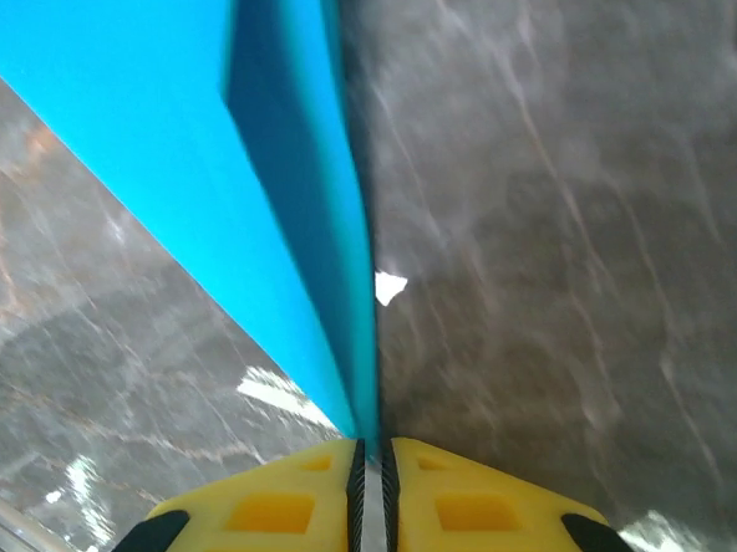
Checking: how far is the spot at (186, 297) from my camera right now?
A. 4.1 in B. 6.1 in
A. 4.1 in
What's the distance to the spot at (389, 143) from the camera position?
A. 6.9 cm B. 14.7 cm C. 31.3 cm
A. 6.9 cm
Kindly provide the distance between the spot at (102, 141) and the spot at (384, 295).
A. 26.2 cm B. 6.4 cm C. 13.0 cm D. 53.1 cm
B. 6.4 cm
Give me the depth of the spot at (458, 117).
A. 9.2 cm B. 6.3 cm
B. 6.3 cm
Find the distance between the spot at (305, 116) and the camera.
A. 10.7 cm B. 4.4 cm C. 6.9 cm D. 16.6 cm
C. 6.9 cm
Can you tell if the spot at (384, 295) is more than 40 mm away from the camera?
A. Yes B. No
A. Yes
